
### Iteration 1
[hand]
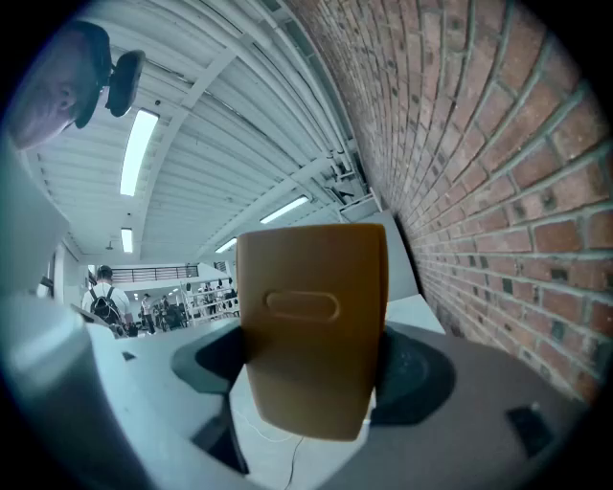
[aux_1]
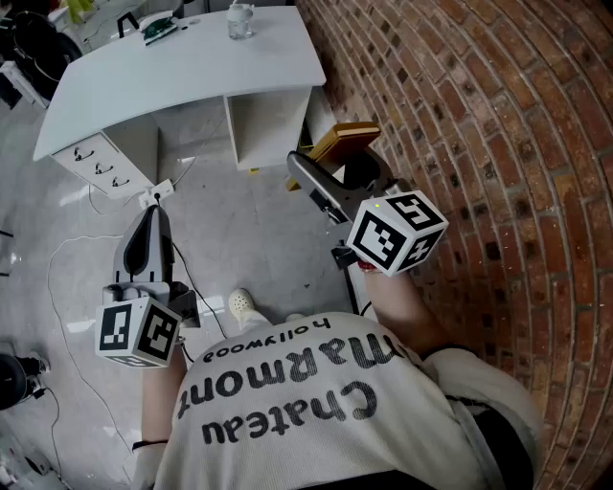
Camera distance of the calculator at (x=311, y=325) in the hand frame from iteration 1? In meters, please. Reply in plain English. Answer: The calculator at (x=311, y=325) in the hand frame from iteration 1 sits about 0.074 metres away.
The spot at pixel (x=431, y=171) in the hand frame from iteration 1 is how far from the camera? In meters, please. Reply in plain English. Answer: Somewhere near 0.443 metres.

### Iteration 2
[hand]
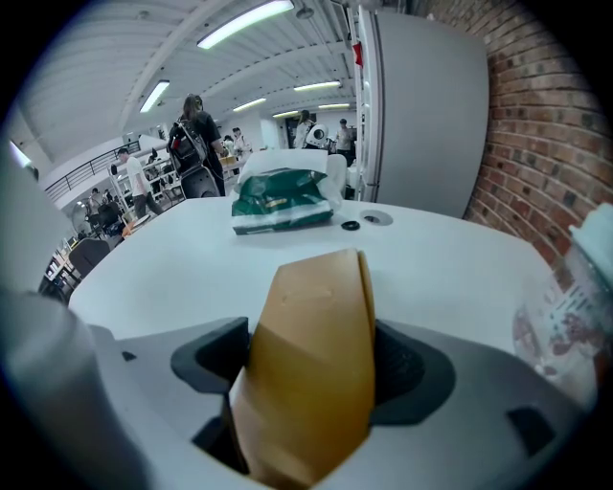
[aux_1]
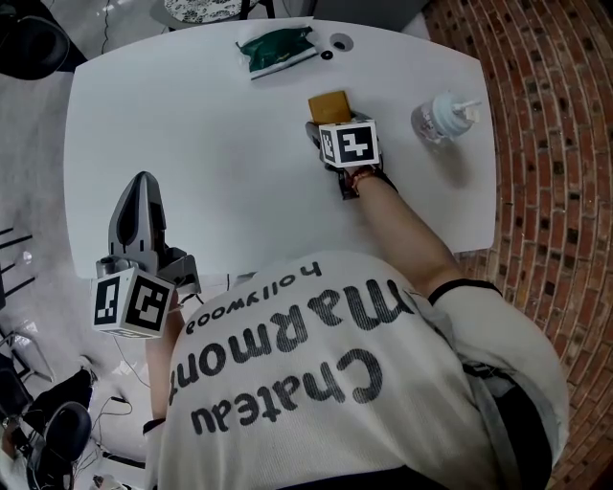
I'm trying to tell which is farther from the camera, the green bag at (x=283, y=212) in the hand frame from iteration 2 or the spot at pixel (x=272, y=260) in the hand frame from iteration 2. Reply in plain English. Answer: The more distant is the green bag at (x=283, y=212) in the hand frame from iteration 2.
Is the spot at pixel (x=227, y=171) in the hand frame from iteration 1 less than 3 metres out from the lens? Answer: Yes.
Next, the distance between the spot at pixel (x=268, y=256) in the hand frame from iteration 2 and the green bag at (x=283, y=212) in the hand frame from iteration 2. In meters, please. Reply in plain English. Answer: Approximately 0.068 metres.
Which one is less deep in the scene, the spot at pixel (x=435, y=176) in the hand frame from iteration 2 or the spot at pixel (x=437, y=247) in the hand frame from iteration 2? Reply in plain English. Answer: The spot at pixel (x=437, y=247) in the hand frame from iteration 2 is closer to the camera.
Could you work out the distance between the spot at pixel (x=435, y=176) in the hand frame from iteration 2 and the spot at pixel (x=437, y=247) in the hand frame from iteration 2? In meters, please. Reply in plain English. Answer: It comes to 0.587 metres.
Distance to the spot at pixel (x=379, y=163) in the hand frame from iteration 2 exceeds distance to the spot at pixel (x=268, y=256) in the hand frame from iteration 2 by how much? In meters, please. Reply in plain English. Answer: 0.369 metres.
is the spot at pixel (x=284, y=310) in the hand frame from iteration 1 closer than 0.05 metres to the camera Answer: No.
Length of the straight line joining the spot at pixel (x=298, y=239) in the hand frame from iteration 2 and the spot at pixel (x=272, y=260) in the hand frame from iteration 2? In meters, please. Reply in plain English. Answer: Close to 0.050 metres.
